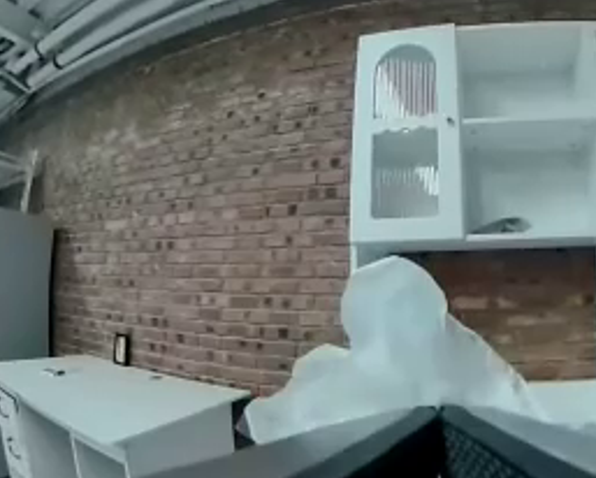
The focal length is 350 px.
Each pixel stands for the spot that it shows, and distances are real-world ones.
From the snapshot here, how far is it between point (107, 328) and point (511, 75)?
2096 millimetres

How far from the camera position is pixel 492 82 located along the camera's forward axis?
93.2cm

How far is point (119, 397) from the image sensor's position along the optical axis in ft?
3.827

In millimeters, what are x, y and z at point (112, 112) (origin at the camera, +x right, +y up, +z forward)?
(-1122, 712, 2048)

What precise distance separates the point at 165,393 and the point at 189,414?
0.842 feet

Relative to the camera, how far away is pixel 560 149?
81.1 cm

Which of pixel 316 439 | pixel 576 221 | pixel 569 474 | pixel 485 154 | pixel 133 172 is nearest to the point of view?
pixel 569 474

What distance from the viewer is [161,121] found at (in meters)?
1.795

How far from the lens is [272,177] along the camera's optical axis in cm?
139.8

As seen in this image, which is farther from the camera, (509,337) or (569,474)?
(509,337)

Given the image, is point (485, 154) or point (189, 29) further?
point (189, 29)

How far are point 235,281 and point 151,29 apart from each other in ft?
4.812

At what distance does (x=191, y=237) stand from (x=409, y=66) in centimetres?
112.4

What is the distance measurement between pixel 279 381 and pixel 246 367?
148 mm

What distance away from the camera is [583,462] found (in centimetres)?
4.9

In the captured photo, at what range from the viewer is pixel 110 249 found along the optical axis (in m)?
1.852

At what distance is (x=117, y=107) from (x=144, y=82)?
24.0cm

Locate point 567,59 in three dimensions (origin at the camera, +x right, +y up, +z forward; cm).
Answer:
(77.6, 56.9, 77.0)

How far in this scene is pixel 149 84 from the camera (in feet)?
6.286

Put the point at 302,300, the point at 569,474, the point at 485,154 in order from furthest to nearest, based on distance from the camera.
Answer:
the point at 302,300, the point at 485,154, the point at 569,474

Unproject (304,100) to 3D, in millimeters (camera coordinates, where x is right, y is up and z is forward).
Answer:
(8, 550, 1378)

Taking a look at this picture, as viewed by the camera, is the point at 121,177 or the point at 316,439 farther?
the point at 121,177

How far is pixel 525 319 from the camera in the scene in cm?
88.3
